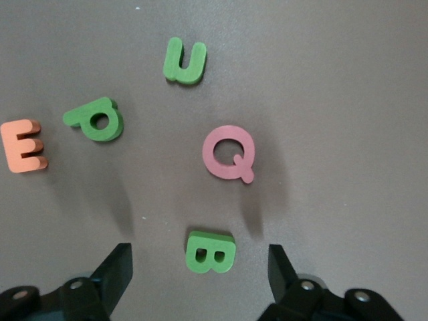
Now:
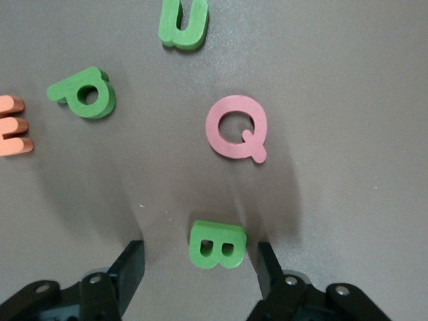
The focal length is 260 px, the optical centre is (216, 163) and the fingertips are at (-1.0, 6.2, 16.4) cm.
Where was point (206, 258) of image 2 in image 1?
[200, 264]
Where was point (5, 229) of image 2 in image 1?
[19, 235]
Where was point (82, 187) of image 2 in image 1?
[91, 200]
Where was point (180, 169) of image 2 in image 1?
[179, 186]
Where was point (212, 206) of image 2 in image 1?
[206, 218]
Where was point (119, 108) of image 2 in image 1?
[126, 132]
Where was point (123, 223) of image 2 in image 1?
[127, 233]
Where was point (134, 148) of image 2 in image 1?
[139, 168]
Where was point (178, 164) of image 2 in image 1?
[177, 182]
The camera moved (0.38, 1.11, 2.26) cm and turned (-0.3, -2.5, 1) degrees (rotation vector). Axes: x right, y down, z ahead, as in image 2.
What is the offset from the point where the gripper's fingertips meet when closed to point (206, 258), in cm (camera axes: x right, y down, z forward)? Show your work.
In image 1: (200, 264)
Lens distortion: small
With the camera's turn undone = (200, 264) rotated by (0.3, 2.5, -1) degrees = (213, 262)
Disparity in x = 213 - 206 = 7 px, too small to triangulate
Depth ≈ 14.4 cm
Right of the camera = (x - centre x) * depth / focal length = (206 - 216) * 14.4 / 260 = -0.6 cm
Down from the camera = (y - centre y) * depth / focal length = (258 - 163) * 14.4 / 260 = 5.3 cm
Offset = (right, down, depth) - fingertips = (-0.6, 5.3, 14.4) - (-1.0, 6.2, 16.4) = (0.4, -0.9, -2.0) cm
Between the fingers? maybe
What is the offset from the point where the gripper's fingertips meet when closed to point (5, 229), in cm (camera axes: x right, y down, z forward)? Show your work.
In image 1: (19, 235)
Lens distortion: small
With the camera's turn undone = (19, 235) rotated by (0.3, 2.5, -1) degrees = (38, 235)
Disparity in x = 38 - 5 = 33 px
Pixels from centre = 38 - 216 = -178 px
Depth = (focal length * move right - pixels from centre * move ahead) / disparity = (260 * 0.38 - (-178) * 2.26) / 33 = (98.8 - (-402.28)) / 33 = 501.08 / 33 = 15.2 cm
Right of the camera = (x - centre x) * depth / focal length = (5 - 216) * 15.2 / 260 = -12.3 cm
Down from the camera = (y - centre y) * depth / focal length = (229 - 163) * 15.2 / 260 = 3.9 cm
Offset = (right, down, depth) - fingertips = (-12.3, 3.9, 15.2) - (-1.0, 6.2, 16.4) = (-11.3, -2.3, -1.2) cm
Between the fingers? no
